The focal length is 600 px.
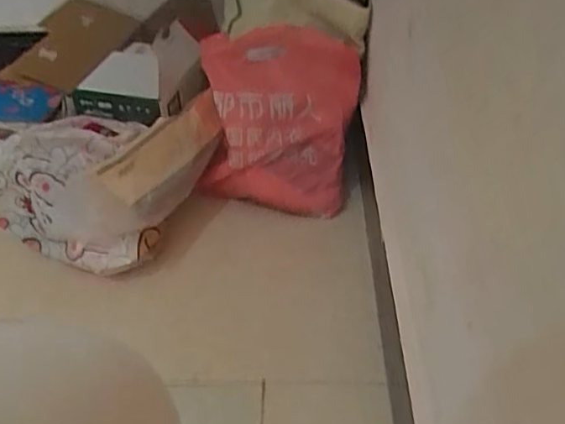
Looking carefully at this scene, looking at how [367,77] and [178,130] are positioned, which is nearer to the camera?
[178,130]

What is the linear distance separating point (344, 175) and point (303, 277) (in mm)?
229

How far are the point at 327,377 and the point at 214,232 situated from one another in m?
0.34

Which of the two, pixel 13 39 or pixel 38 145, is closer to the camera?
pixel 38 145

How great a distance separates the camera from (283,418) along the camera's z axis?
72.8 cm

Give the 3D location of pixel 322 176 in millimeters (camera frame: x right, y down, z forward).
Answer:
(68, -59, 1006)

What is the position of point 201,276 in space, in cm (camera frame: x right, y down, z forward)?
(-12.5, 9.9, 91.2)

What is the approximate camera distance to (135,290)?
0.89 m

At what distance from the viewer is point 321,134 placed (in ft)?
3.36

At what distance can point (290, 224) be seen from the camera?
1010mm

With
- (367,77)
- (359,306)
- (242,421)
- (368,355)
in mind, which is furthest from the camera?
(367,77)

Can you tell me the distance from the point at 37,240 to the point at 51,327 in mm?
156

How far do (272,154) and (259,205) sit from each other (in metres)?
0.11

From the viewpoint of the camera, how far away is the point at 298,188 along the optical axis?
1028mm

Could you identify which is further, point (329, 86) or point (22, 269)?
point (329, 86)

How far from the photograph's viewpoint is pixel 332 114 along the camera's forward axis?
42.28 inches

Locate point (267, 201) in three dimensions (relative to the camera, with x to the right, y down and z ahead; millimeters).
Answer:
(-27, -18, 1048)

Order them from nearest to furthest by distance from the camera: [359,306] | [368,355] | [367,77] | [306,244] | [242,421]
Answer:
[242,421]
[368,355]
[359,306]
[306,244]
[367,77]

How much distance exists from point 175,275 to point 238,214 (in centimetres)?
17.5

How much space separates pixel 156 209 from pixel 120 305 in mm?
166

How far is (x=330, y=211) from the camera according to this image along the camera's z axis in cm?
106.4

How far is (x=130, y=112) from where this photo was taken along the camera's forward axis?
93.7 centimetres

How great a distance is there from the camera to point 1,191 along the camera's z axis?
799mm
